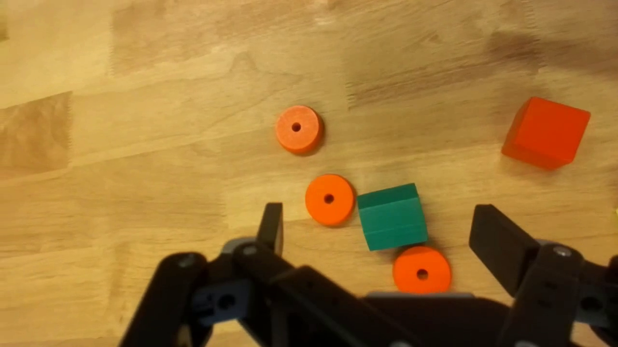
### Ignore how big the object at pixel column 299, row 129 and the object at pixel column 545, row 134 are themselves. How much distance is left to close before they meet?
Approx. 12.1 cm.

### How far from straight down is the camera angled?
Approx. 17°.

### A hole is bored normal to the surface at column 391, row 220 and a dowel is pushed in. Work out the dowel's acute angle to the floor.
Approx. 80°.

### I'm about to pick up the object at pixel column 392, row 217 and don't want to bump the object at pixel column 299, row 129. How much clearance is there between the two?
Approx. 5.5 cm.

